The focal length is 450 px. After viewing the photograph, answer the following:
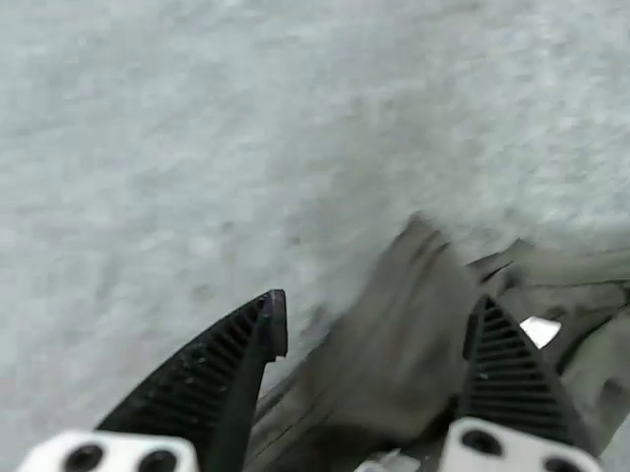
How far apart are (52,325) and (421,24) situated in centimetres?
20.5

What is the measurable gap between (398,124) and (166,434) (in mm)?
166

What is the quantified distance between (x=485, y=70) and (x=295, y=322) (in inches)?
5.91

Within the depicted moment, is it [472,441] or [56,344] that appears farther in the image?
[56,344]

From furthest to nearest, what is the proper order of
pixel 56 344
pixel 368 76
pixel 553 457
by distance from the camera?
pixel 368 76, pixel 56 344, pixel 553 457

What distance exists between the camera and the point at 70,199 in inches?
6.91

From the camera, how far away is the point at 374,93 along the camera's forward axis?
0.665ft

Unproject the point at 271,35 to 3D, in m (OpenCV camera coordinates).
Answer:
(-0.013, -0.083, 0.192)

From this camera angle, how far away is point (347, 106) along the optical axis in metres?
0.200

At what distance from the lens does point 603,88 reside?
0.232 m

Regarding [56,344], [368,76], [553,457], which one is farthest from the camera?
[368,76]

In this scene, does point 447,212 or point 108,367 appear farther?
point 447,212

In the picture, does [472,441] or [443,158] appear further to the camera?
[443,158]

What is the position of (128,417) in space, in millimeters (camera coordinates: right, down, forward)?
(-32, 35, 83)

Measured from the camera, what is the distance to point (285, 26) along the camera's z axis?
19.3cm

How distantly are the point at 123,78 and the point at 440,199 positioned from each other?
14.7 centimetres

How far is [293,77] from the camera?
19.5 centimetres

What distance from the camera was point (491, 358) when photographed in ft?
0.324

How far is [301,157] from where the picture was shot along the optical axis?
0.641 feet

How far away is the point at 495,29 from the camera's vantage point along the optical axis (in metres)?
0.218

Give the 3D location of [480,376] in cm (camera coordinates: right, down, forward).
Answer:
(3.7, 3.0, 9.3)

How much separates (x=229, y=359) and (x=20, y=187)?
0.403ft

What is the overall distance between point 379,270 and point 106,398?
0.124 meters
